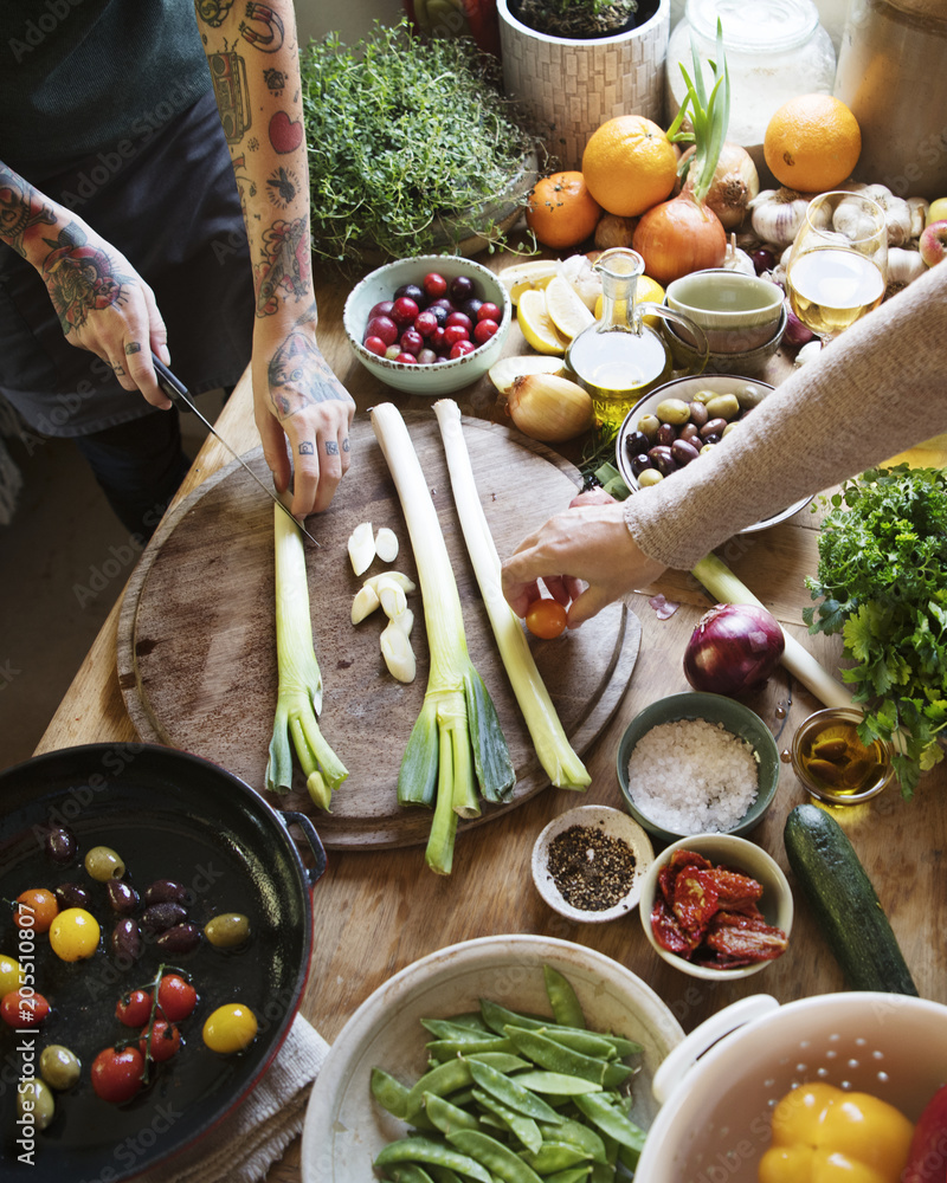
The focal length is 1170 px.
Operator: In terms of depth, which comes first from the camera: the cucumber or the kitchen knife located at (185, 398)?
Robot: the cucumber
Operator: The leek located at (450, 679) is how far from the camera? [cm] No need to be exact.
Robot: 88 cm
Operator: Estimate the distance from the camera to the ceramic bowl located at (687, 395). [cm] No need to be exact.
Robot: 96 cm
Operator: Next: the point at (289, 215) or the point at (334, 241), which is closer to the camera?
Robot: the point at (289, 215)
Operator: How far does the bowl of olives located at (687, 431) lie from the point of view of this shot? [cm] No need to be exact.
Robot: 93 cm
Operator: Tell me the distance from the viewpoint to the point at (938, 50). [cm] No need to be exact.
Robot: 100 cm
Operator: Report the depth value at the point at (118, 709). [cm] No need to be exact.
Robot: 92 cm
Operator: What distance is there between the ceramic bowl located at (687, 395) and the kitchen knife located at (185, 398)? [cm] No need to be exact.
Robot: 41 cm
